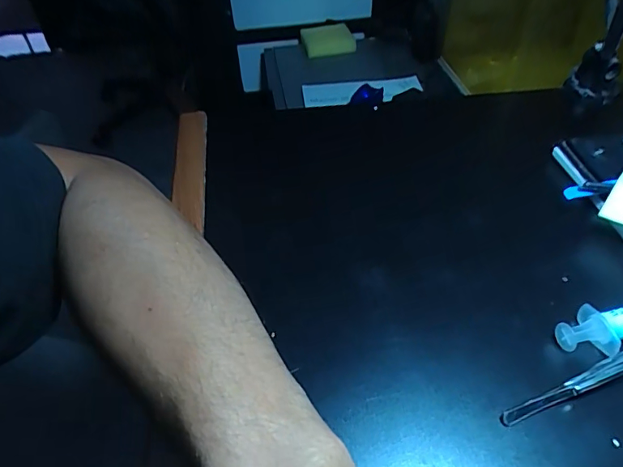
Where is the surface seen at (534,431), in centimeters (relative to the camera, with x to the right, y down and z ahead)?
(11.3, 10.0, 23.8)

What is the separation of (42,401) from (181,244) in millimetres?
916

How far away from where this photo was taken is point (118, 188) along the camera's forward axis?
10.97 inches

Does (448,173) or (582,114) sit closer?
(582,114)

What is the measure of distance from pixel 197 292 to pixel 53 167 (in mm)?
120

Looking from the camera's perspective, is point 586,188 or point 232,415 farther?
point 586,188

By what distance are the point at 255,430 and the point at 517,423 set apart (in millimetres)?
141

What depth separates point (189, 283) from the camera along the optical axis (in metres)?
0.231

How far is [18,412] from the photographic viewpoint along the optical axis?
0.952 m

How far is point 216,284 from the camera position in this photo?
0.774 feet

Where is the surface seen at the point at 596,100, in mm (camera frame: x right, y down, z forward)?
(270, -126, 447)

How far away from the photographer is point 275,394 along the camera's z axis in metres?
0.197

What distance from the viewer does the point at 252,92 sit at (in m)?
1.218

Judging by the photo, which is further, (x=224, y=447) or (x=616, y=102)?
(x=616, y=102)

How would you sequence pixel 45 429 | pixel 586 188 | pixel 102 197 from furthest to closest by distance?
pixel 45 429
pixel 586 188
pixel 102 197

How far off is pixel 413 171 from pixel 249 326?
0.384 meters

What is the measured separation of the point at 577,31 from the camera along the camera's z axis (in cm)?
55.2

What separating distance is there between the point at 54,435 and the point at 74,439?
38 mm

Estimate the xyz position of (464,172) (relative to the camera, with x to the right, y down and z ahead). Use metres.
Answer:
(0.186, -0.074, 0.579)

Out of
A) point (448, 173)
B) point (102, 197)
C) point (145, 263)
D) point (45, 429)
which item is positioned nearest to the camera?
point (145, 263)

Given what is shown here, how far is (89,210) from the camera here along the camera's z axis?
261 millimetres

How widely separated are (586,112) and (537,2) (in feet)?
0.504

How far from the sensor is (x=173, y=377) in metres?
0.201
